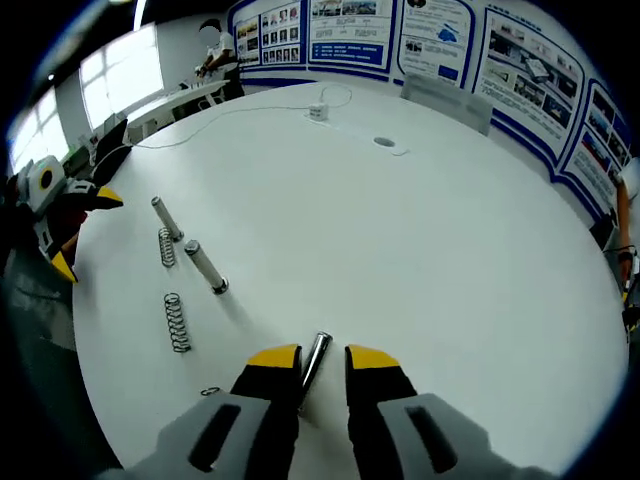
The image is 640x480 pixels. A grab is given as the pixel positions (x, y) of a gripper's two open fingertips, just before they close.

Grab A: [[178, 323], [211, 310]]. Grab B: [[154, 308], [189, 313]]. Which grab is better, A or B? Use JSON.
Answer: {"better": "B", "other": "misses"}

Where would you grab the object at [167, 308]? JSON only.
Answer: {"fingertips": [[157, 314], [184, 314]]}

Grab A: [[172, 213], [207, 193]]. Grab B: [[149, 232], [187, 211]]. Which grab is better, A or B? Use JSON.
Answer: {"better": "B", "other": "finger_hits_object"}

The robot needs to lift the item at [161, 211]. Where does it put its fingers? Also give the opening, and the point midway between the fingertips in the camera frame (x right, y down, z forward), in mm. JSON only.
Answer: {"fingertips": [[155, 229], [180, 214]], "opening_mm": 34, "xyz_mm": [-162, -26, 174]}

